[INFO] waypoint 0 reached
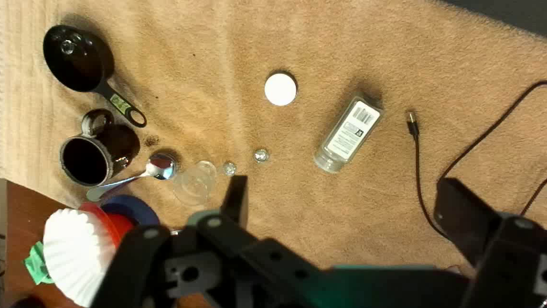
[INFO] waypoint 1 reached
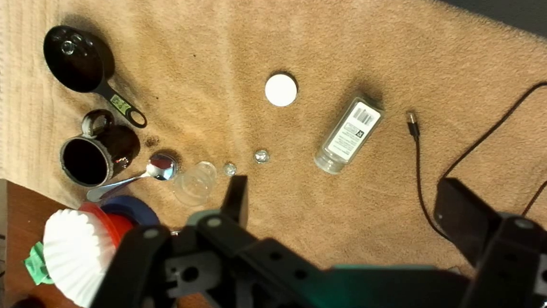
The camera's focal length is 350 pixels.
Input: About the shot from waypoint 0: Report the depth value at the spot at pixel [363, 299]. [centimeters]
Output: Somewhere near 7.6 cm.
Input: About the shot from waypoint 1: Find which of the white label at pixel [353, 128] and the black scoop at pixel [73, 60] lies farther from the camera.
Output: The black scoop is further away.
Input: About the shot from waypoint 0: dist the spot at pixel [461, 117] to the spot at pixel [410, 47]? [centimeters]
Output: Best guess: 10.8 cm.
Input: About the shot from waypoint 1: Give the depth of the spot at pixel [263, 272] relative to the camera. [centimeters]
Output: Roughly 8.5 cm from the viewpoint.
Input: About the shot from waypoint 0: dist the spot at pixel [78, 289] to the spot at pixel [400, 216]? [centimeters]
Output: Roughly 49.1 cm in a straight line.
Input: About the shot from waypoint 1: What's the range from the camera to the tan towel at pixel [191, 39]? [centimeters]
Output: Its depth is about 46.8 cm.
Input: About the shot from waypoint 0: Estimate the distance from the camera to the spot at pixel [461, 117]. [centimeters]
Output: Close to 43.0 cm.
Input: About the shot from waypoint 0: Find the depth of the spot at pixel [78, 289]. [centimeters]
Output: Somewhere near 53.8 cm.
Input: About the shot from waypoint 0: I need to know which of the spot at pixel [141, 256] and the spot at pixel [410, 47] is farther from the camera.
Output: the spot at pixel [410, 47]
